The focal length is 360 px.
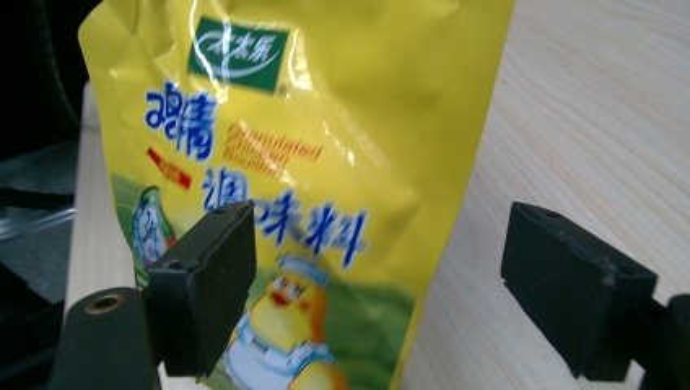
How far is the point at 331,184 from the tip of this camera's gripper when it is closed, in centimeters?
2.4

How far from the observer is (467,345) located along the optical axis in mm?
177

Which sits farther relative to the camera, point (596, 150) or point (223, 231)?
point (596, 150)

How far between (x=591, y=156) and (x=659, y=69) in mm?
110

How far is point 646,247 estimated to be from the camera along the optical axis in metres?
0.191

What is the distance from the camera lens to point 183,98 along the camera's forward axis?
146 millimetres

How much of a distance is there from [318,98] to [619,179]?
20.1 cm

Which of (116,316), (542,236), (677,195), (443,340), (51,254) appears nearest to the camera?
(116,316)

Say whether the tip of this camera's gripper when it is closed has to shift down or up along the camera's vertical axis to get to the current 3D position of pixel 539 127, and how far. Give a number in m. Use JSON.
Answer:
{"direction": "up", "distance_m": 0.054}

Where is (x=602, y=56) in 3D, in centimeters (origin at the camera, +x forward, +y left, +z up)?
(28.1, -20.7, 11.1)

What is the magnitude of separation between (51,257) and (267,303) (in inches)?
51.00

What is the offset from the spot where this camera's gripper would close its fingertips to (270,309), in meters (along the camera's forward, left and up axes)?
(0.026, 0.038, -0.038)

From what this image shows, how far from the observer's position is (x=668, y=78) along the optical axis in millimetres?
258

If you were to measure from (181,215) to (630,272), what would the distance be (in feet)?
0.475

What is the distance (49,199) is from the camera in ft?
3.786

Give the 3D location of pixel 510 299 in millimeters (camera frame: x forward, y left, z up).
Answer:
(186, -88, -56)

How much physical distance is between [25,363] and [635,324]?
43.0 centimetres

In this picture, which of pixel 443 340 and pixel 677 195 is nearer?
pixel 443 340

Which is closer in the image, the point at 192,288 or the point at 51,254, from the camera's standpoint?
the point at 192,288

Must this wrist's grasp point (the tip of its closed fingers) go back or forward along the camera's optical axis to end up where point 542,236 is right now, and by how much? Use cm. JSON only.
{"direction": "back", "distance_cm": 2.8}

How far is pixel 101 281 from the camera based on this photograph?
0.227 meters

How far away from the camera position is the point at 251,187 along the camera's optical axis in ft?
0.456

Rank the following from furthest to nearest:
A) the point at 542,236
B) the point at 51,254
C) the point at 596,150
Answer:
the point at 51,254
the point at 596,150
the point at 542,236

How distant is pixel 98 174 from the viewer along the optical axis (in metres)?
0.286

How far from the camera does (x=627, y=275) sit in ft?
0.213

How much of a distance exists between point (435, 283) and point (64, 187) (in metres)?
1.459

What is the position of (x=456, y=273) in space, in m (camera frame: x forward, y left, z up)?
(0.198, -0.063, -0.044)
